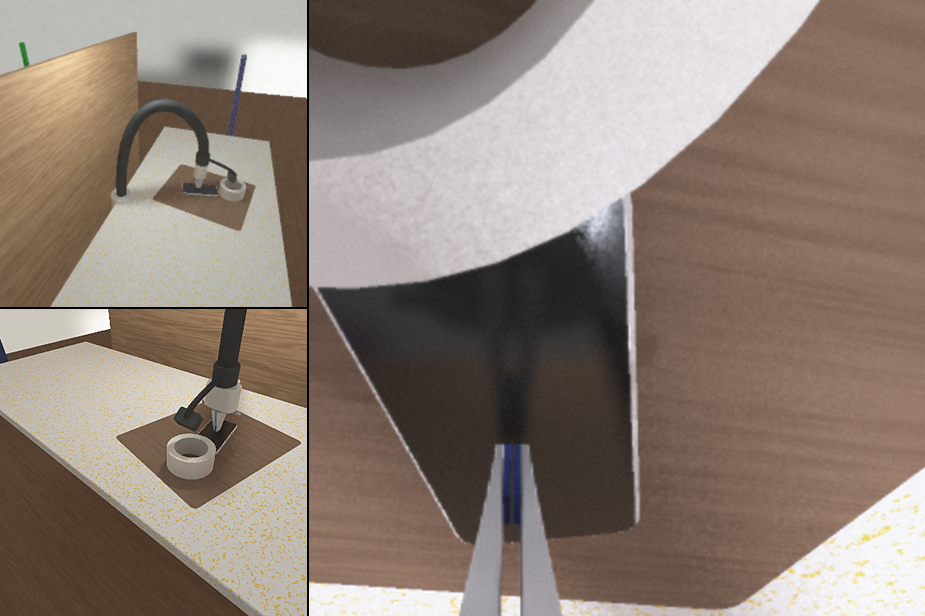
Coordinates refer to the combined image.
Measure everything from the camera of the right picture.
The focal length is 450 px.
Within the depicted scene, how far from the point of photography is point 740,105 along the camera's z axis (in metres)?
0.097

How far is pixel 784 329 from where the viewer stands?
140mm

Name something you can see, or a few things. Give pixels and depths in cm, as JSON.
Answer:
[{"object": "phone", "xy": [513, 376], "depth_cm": 12.2}]

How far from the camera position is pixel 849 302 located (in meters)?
0.137

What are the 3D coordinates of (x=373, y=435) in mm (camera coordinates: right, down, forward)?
(-85, 45, 140)

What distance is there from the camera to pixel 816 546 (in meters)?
0.237

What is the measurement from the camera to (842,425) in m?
0.175

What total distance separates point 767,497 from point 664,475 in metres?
0.049

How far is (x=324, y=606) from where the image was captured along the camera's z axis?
8.75 inches

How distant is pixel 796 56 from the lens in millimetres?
94

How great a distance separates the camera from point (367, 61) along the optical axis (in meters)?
0.076

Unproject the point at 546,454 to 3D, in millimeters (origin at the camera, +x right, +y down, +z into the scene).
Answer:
(-25, 49, 147)
